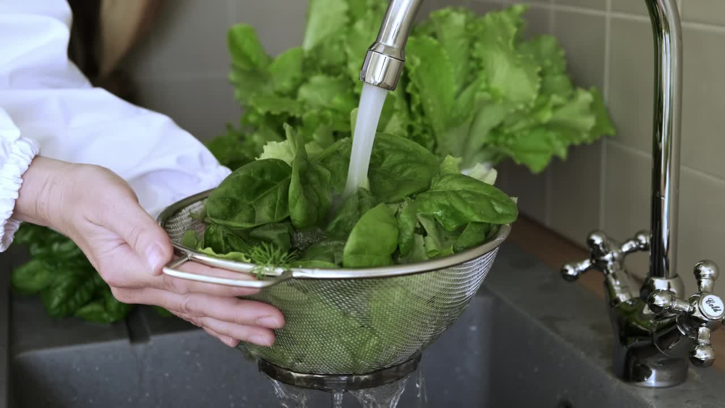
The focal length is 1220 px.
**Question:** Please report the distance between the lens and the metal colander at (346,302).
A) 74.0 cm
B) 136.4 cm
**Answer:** A)

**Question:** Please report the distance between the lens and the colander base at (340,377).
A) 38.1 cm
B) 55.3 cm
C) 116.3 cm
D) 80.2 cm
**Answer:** D)

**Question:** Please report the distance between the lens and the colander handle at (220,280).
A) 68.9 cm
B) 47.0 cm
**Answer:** A)

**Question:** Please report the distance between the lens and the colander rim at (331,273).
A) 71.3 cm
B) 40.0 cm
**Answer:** A)

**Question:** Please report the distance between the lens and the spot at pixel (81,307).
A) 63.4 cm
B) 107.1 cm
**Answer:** B)

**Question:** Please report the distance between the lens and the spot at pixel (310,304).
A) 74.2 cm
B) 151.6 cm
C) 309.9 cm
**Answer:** A)

